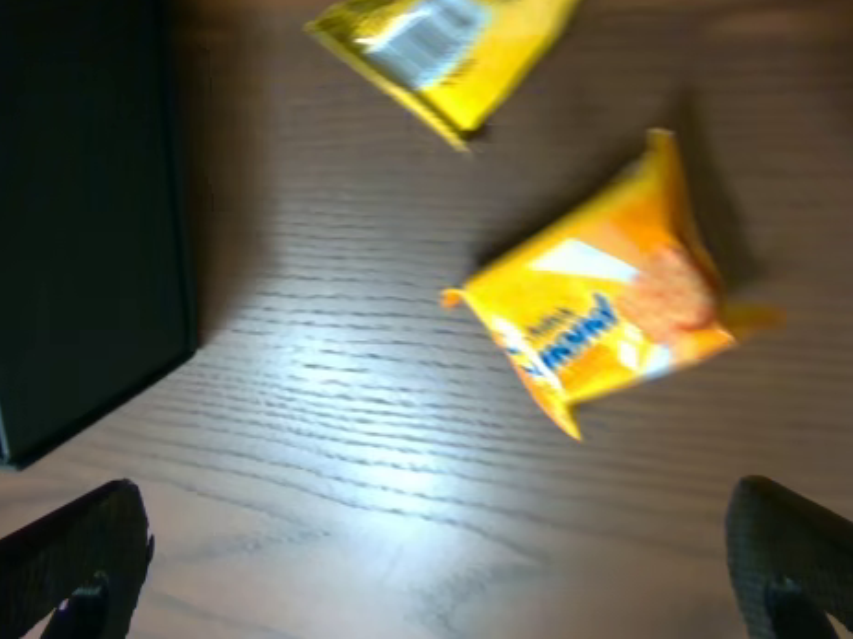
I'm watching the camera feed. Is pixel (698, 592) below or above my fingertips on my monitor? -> below
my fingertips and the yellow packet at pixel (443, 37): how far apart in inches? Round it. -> 4
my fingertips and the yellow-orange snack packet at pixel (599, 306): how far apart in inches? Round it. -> 3
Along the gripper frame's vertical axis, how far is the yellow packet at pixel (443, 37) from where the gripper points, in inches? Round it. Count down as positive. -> -3
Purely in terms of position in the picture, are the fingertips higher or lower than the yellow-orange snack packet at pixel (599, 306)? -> lower
